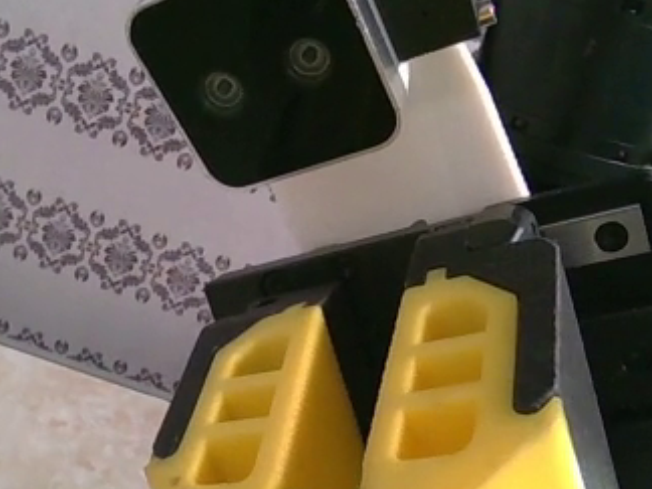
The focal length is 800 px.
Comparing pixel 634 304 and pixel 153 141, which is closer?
pixel 634 304

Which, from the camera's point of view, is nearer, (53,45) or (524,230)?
(524,230)

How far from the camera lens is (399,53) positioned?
15.2cm

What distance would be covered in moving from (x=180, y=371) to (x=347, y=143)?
2.029ft

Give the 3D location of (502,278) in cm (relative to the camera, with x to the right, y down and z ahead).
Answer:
(2.9, 0.6, 13.2)

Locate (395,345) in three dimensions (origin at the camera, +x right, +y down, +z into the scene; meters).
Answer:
(0.011, 0.016, 0.126)

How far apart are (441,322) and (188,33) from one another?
0.233ft

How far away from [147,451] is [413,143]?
475 mm

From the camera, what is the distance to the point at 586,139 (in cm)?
21.1

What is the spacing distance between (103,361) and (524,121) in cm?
60.6

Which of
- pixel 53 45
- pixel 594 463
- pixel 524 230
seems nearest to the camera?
pixel 594 463

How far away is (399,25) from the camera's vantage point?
14.9 centimetres

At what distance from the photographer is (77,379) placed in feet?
2.07

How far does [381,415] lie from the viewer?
0.11 metres

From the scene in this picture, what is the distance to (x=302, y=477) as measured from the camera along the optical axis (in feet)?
0.39

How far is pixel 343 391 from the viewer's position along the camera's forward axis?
14.6cm

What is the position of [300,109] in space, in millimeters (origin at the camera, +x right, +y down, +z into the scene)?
(-5, -26, 156)

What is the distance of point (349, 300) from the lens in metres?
0.16

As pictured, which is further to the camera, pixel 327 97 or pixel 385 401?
pixel 327 97

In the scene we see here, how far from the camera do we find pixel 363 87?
152 mm

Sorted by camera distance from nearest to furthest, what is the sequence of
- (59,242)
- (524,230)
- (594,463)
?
(594,463), (524,230), (59,242)

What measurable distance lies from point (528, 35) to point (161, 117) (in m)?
0.50

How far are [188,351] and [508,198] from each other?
605 mm
